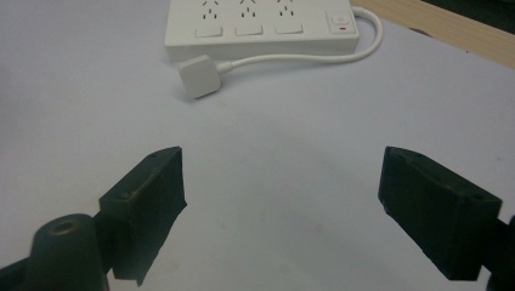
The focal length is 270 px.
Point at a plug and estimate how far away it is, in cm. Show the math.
Location: (199, 73)
Edges: (194, 58), (206, 94)
Size in the image = √((206 − 194)² + (94 − 58)²) = 38 px
Real size ≈ 3.7 cm
Depth = focal length × real size ÷ size in the image = 270 × 3.7 ÷ 38 = 26.3 cm
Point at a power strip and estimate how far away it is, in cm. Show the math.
Location: (230, 29)
Edges: (167, 30), (357, 30)
Size in the image = 357 − 167 = 190 px
Real size ≈ 21.0 cm
Depth = focal length × real size ÷ size in the image = 270 × 21.0 ÷ 190 = 29.8 cm
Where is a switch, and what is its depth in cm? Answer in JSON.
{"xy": [213, 32], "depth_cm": 28.6}
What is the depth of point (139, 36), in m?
0.32
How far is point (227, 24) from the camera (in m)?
0.29
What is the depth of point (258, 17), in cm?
29.9
